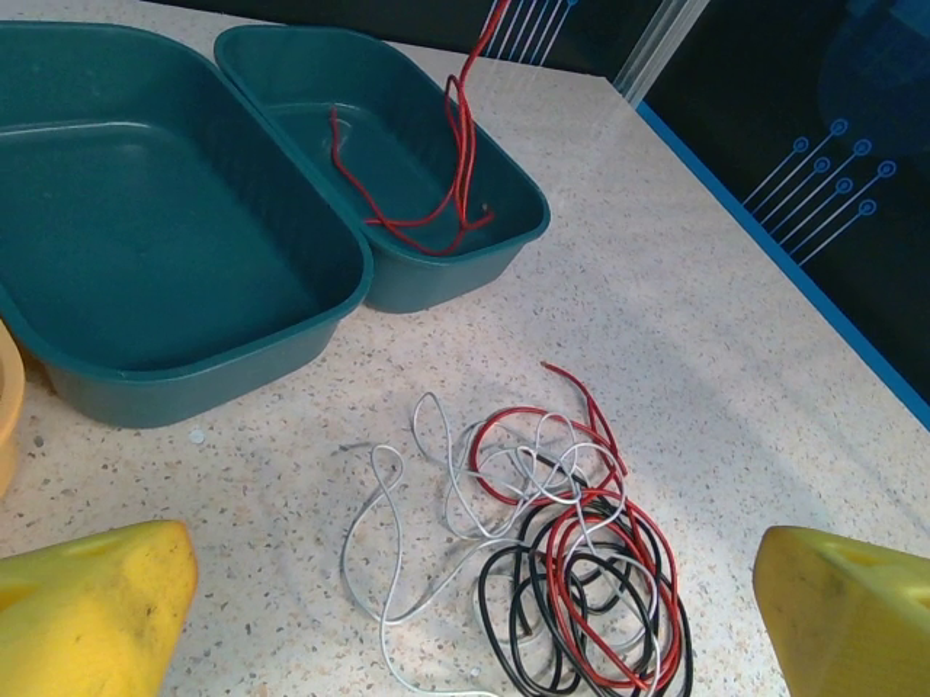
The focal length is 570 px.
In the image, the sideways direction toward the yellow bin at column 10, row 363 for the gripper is left.
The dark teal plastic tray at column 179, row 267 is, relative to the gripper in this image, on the left.
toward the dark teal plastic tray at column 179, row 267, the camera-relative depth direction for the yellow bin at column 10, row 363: farther
